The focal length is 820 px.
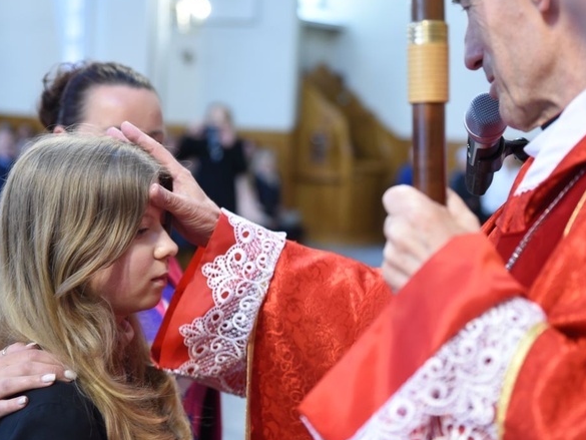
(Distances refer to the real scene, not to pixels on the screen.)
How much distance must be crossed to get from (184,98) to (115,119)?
368 inches

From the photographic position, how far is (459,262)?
3.08 ft

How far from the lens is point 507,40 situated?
1033 millimetres

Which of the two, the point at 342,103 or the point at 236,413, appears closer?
the point at 236,413

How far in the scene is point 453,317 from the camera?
92 centimetres

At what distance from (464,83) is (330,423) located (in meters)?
4.63

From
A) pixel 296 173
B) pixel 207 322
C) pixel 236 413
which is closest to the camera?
pixel 207 322

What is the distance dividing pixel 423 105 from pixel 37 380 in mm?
694

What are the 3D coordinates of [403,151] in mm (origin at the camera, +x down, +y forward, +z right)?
(-933, 11295, 1510)

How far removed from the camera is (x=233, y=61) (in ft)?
34.9

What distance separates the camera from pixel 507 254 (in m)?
1.18

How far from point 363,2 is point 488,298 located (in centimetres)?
1163

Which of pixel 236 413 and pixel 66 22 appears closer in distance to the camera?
pixel 236 413

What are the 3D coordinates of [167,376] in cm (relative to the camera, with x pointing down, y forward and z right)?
(30, 155, -24)

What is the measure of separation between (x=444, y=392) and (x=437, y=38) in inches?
16.0

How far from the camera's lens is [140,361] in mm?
1534

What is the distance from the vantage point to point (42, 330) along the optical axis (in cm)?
132

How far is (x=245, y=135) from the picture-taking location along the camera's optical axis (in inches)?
416

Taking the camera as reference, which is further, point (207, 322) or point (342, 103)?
point (342, 103)

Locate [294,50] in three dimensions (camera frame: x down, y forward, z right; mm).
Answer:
(-2108, 10250, 12)

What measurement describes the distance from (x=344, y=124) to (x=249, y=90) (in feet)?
4.29

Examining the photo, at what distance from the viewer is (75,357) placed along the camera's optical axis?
1.29m

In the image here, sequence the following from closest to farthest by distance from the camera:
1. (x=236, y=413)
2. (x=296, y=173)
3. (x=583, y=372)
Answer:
(x=583, y=372)
(x=236, y=413)
(x=296, y=173)
